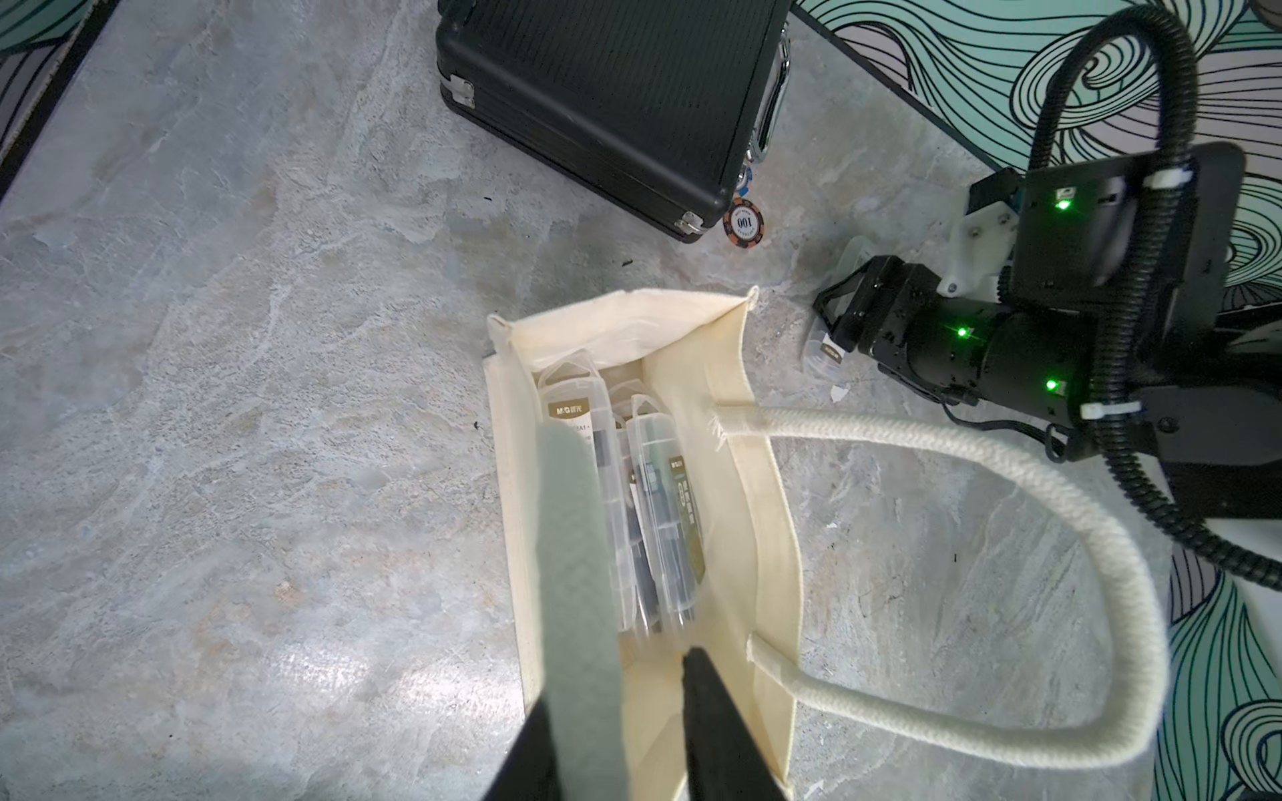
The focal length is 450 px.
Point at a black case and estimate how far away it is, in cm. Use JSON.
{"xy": [621, 87], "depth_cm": 30.6}
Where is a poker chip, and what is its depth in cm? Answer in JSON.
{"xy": [745, 223], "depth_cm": 39.9}
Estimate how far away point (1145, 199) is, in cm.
18.4
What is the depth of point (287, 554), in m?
0.271
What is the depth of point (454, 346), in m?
0.309
